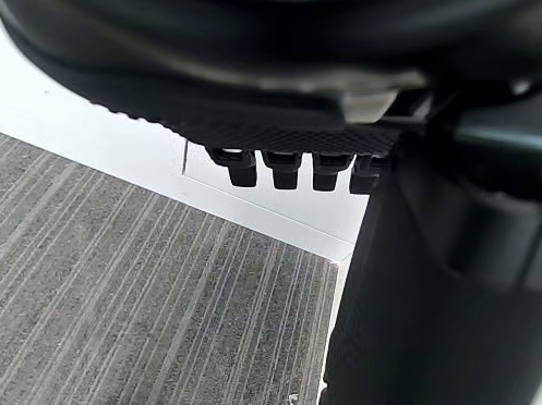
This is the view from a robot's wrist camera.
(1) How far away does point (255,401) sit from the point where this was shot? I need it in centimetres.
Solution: 55.3 cm.
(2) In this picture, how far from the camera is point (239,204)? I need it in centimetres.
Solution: 67.5 cm.
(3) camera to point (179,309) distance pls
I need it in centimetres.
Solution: 60.2 cm.
